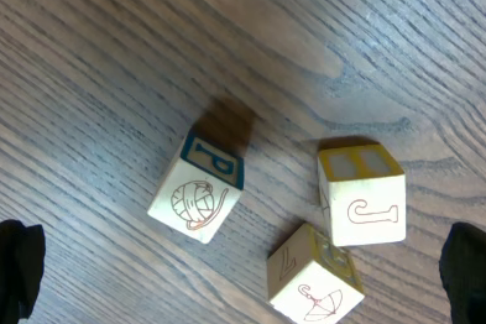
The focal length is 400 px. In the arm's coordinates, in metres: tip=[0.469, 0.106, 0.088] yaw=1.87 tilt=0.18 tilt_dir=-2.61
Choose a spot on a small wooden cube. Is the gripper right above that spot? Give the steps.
Small wooden cube: at (314, 283)
Spot straight below the gripper: (233, 120)
Gap right in the picture: about 0.037 m
Gap up in the picture: about -0.064 m
Picture right, in the arm's axes = (cos(yaw), sin(yaw)) = (cos(1.87), sin(1.87)) = (-0.295, 0.956)
Picture up, in the arm's axes = (-sin(yaw), cos(yaw)) = (-0.956, -0.295)
Move = gap right * picture right + gap up * picture up = 0.037 * (-0.295, 0.956) + (-0.064) * (-0.956, -0.295) = (0.050, 0.054) m
Goal = tip + move = (0.469, 0.106) + (0.050, 0.054) = (0.519, 0.160) m
Distance to move = sqrt(0.050^2 + 0.054^2) = 0.074 m
Lined up (within 0.02 m)? 0.074 >= 0.02, so no
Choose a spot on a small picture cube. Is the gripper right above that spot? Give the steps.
Small picture cube: at (202, 184)
Spot straight below the gripper: (233, 120)
Gap right in the picture: about -0.012 m
Gap up in the picture: about -0.017 m
Picture right, in the arm's axes = (cos(yaw), sin(yaw)) = (cos(1.87), sin(1.87)) = (-0.295, 0.956)
Picture up, in the arm's axes = (-sin(yaw), cos(yaw)) = (-0.956, -0.295)
Move = gap right * picture right + gap up * picture up = -0.012 * (-0.295, 0.956) + (-0.017) * (-0.956, -0.295) = (0.020, -0.006) m
Goal = tip + move = (0.469, 0.106) + (0.020, -0.006) = (0.489, 0.100) m
Distance to move = sqrt(0.020^2 + (-0.006)^2) = 0.021 m
Lined up (within 0.02 m)? 0.021 >= 0.02, so no
